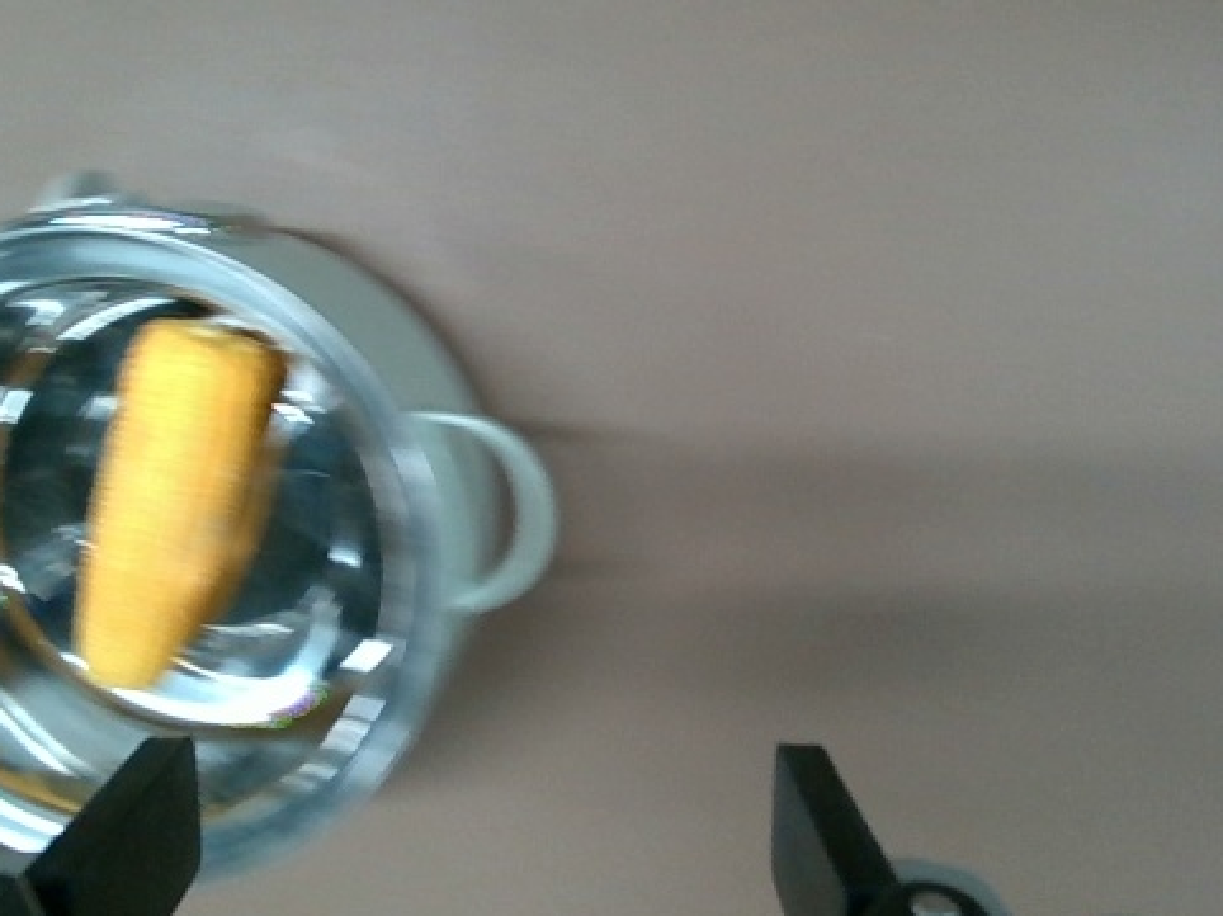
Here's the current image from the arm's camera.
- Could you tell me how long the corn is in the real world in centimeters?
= 14.7
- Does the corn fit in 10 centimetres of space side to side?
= yes
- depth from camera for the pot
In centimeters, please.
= 32.8
